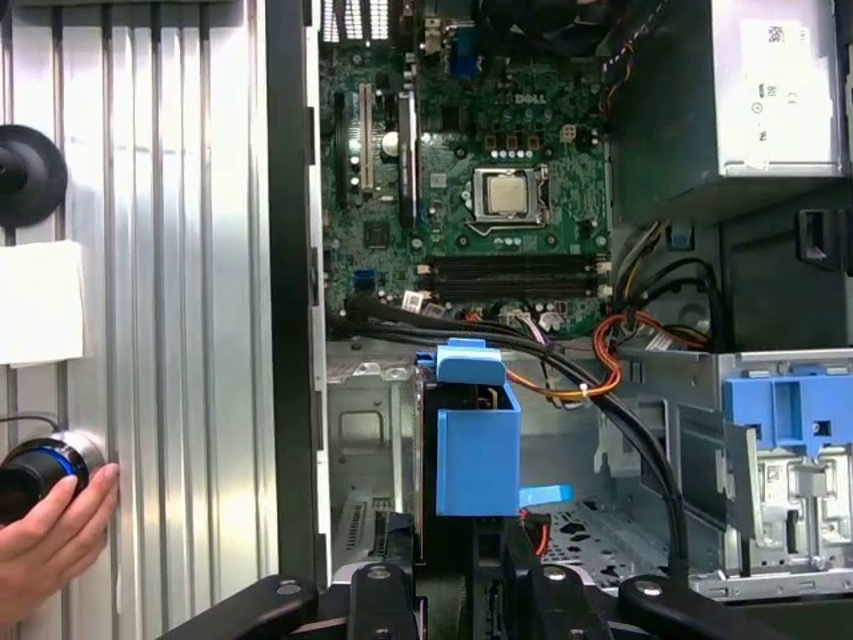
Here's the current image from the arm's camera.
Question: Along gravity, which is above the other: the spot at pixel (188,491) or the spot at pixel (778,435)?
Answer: The spot at pixel (778,435).

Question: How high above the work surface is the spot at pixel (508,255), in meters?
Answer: 0.016 metres.

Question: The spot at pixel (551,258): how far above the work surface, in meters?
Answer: 0.018 metres.

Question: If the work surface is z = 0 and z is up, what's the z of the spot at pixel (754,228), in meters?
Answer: 0.046 metres.

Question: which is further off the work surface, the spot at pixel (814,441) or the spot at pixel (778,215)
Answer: The spot at pixel (814,441).

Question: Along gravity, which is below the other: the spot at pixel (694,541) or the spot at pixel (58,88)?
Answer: The spot at pixel (58,88).

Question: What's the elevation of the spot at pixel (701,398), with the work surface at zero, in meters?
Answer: 0.138 metres.

